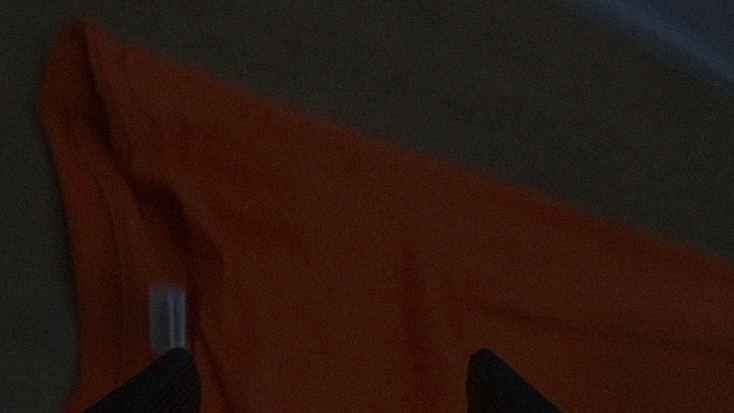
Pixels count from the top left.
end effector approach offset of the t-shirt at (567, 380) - 17.8 cm
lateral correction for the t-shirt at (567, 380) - Right
